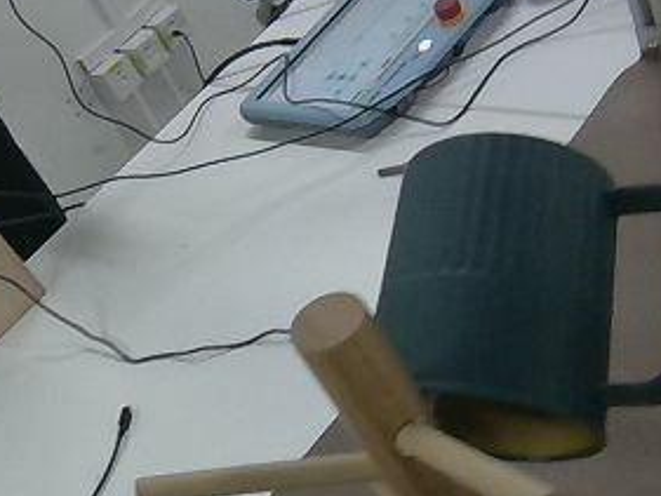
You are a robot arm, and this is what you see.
1. Between point (x=64, y=41) and point (x=394, y=236), which is at greater depth?
point (x=64, y=41)
2. I need to know if point (x=107, y=226) is closer than 2.8 metres to the camera. Write 1 for yes and 0 for no.
1
3. Need depth of point (x=252, y=483) from the camera. Measure in m.
0.331
4. i need the depth for point (x=417, y=95)
Measure in m.
1.187
5. Give me the depth of point (x=553, y=414). Measure in m.
0.341
6. Looking at this photo, what's the depth of point (x=495, y=240) (m)?
0.357
